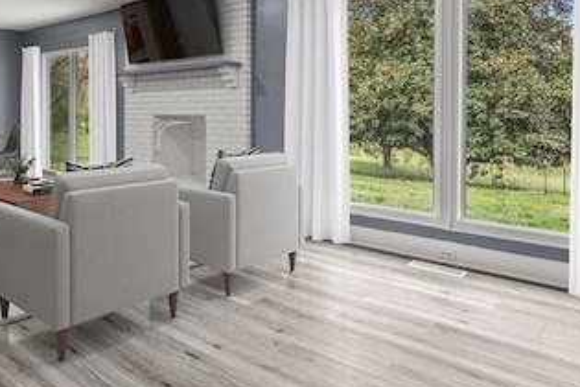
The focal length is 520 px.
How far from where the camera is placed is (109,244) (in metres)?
2.53

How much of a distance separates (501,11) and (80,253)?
3.52 meters

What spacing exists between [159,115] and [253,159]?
2.89 meters

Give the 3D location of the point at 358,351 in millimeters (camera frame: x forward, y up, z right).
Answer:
(2837, -756, 296)

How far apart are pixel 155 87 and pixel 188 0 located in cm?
123

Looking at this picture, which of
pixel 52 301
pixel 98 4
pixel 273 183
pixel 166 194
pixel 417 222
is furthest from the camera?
pixel 98 4

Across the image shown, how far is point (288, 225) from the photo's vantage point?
391cm

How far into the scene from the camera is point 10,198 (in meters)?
3.92

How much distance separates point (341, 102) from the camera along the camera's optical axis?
4.64m

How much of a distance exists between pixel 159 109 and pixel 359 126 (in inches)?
96.8

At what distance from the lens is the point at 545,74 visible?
4185 millimetres

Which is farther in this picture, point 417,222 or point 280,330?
point 417,222

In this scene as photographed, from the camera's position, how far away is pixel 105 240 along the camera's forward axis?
2.50 meters

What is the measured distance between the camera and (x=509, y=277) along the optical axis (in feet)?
13.7

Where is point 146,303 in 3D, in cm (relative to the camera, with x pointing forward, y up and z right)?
(322, -67, -90)

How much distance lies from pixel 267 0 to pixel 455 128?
215 cm

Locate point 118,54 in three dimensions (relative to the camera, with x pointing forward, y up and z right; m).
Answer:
(6.58, 1.87, -2.30)

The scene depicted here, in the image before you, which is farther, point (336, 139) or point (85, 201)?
point (336, 139)

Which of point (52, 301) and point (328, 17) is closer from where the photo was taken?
point (52, 301)

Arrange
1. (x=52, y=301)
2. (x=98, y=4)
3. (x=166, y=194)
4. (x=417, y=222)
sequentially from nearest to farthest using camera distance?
(x=52, y=301)
(x=166, y=194)
(x=417, y=222)
(x=98, y=4)

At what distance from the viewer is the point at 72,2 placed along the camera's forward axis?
618 cm

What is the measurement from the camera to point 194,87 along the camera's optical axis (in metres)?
5.70

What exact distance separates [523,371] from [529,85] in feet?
7.44
